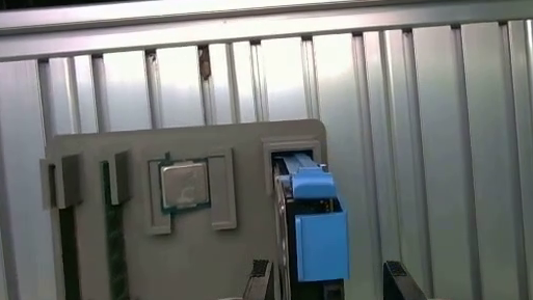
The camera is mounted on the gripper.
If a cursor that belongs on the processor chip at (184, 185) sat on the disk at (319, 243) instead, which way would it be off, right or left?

right

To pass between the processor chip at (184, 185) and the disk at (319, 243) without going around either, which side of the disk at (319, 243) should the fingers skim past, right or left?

left

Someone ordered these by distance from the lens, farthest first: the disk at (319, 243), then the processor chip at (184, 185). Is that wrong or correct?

wrong

